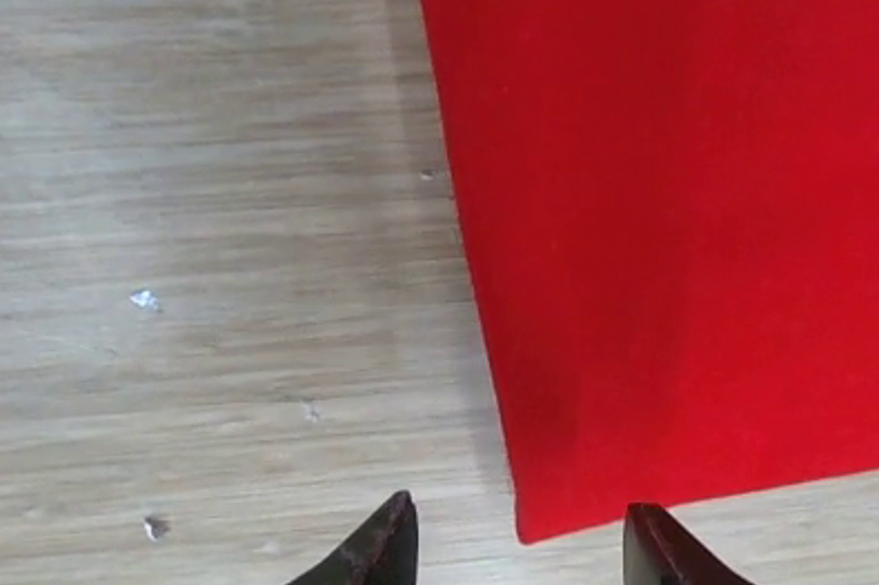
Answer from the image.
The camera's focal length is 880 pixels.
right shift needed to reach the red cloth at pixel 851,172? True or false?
true
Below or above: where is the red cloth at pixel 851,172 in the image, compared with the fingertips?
In the image, the red cloth at pixel 851,172 is above the fingertips.
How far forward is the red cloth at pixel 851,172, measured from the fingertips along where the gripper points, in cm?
Looks like 6.1 cm.
